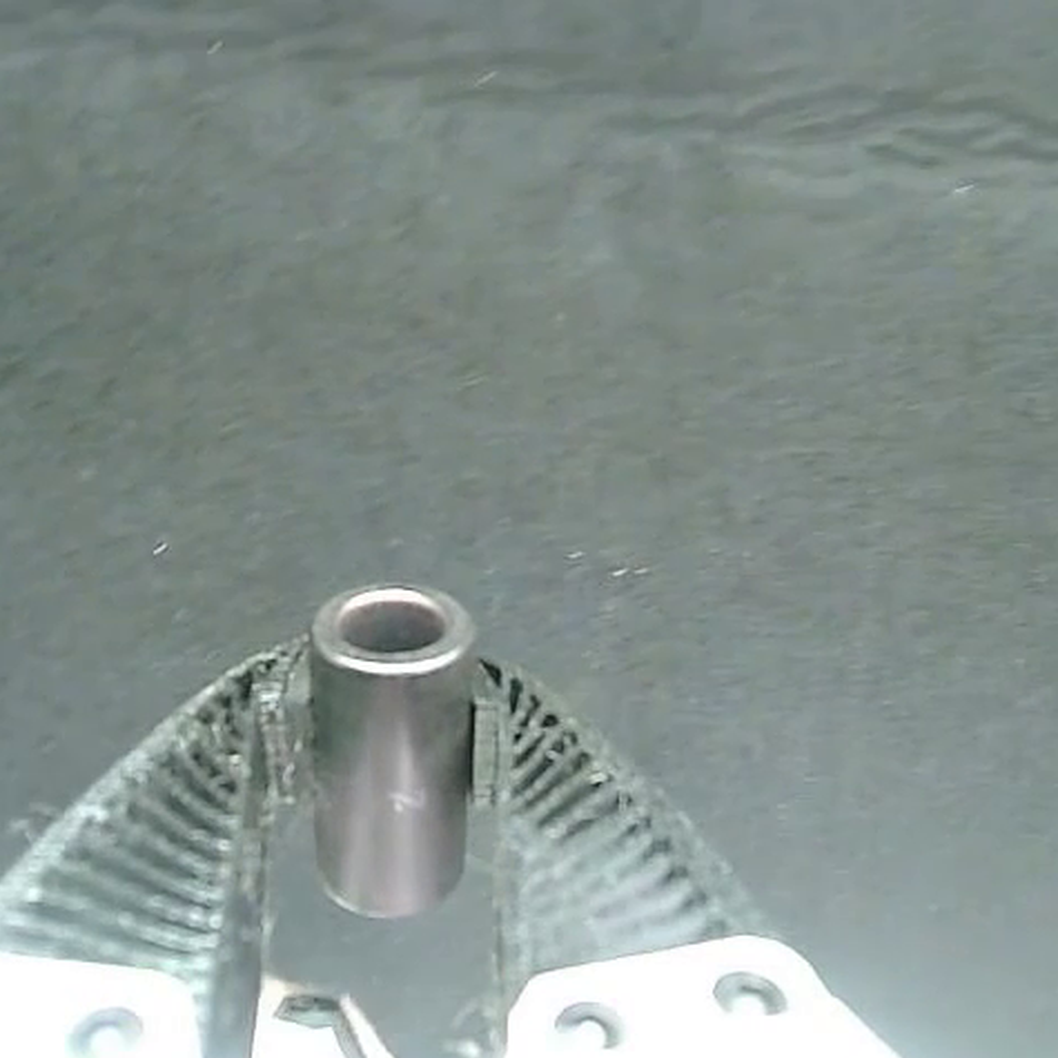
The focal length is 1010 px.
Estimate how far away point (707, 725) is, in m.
0.253
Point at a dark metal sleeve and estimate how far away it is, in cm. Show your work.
Position in the image: (395, 747)
Edge pixels: (394, 586), (394, 916)
Size in pixels = 916 − 586 = 330 px
True size ≈ 4.2 cm
Depth = focal length × true size / size in pixels = 1010 × 4.2 / 330 = 12.9 cm
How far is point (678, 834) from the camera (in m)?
0.096
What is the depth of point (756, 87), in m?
0.241
